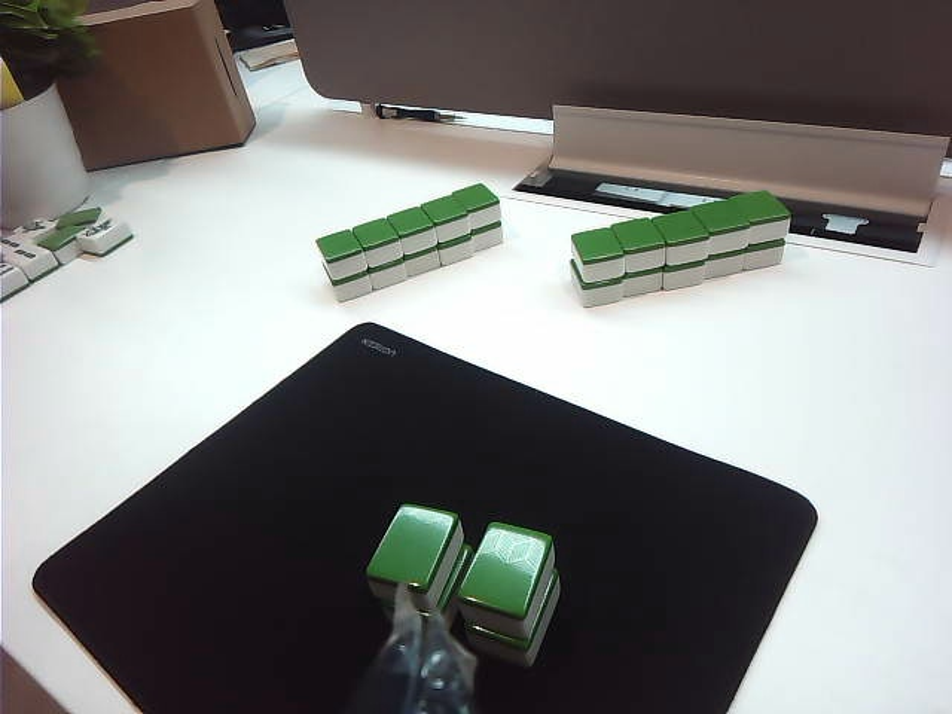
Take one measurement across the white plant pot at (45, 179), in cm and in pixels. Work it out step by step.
Real size ≈ 12.5 cm
Edge pixels: (12, 107), (50, 215)
Size in pixels = √((50 - 12)² + (215 - 107)²) = 114 px
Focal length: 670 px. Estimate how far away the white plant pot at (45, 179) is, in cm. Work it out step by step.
Depth = focal length · real size / size in pixels = 670 · 12.5 / 114 = 73.5 cm
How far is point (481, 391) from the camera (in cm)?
47.4
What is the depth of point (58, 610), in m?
0.380
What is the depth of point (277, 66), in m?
1.215
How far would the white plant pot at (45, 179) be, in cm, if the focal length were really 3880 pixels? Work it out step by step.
Depth = focal length · real size / size in pixels = 3880 · 12.5 / 114 = 425.4 cm
